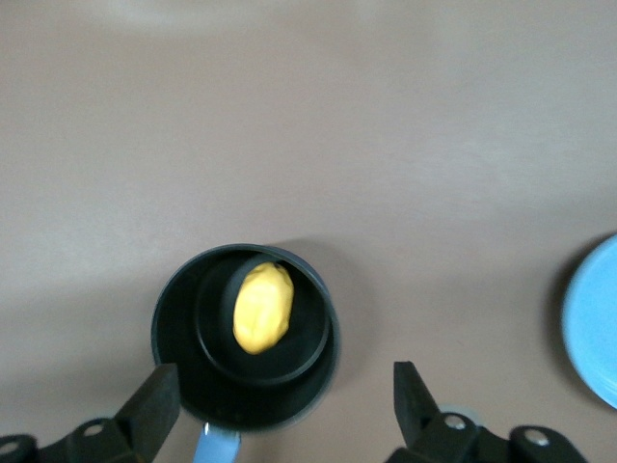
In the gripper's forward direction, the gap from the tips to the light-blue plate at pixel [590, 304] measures 20.9 cm.
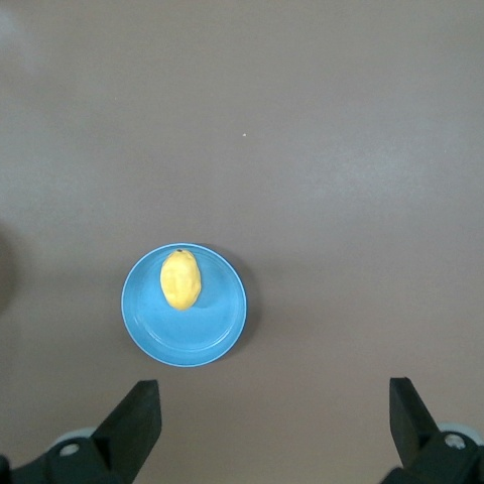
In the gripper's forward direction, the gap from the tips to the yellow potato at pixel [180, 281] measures 40.1 cm.
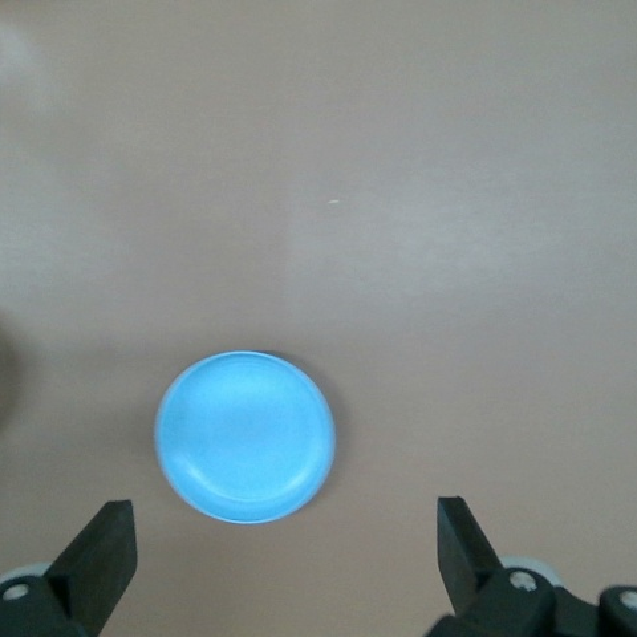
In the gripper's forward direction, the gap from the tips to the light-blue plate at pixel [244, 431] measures 41.5 cm.
